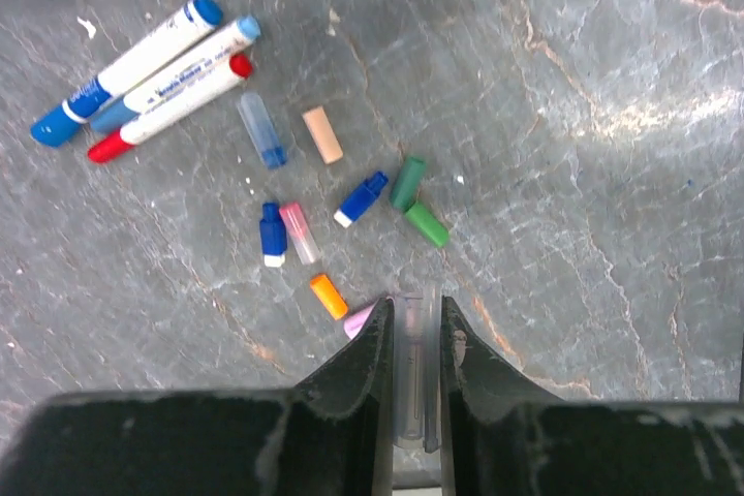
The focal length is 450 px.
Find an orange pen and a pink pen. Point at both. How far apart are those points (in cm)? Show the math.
Orange pen: pixel (321, 284), depth: about 29.6 cm
Pink pen: pixel (290, 211), depth: about 27.3 cm
Difference in the image plane: about 4.9 cm
Depth difference = 29.6 - 27.3 = 2.3 cm
Total distance = sqrt(difference in the image plane^2 + depth difference^2) = sqrt(4.9^2 + 2.3^2) = 5.4 cm
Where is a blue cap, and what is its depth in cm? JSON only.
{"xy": [117, 114], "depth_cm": 25.8}
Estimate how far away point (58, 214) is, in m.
0.304
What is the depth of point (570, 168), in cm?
25.3
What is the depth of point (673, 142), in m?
0.240
